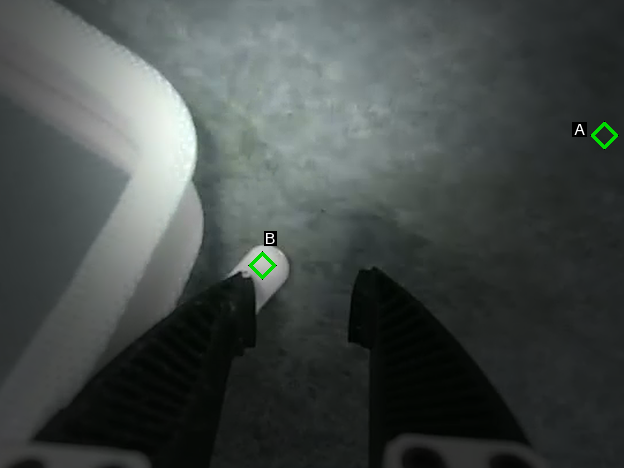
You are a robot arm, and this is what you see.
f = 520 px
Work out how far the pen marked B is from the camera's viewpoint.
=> 12.7 cm.
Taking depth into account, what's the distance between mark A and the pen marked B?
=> 8.1 cm.
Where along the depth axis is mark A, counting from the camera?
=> 11.5 cm.
